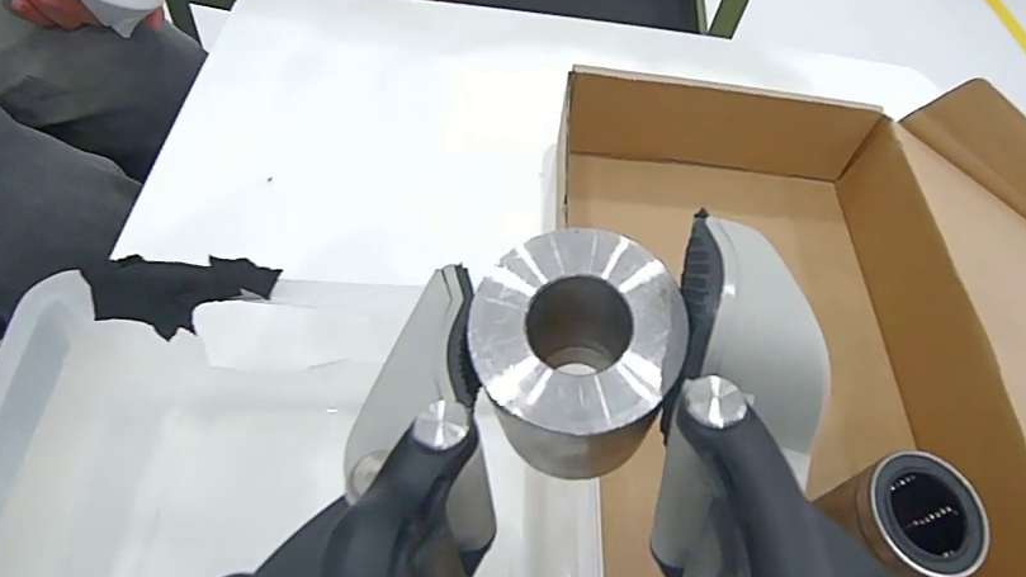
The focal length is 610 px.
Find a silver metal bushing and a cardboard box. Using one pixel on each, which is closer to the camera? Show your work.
Silver metal bushing: pixel (578, 324), depth: about 12.2 cm
Cardboard box: pixel (996, 334), depth: about 30.7 cm
Compare the depths: 12.2 < 30.7
Answer: silver metal bushing
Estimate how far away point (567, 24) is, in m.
0.50
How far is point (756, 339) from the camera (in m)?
0.10
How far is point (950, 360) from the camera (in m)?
0.32
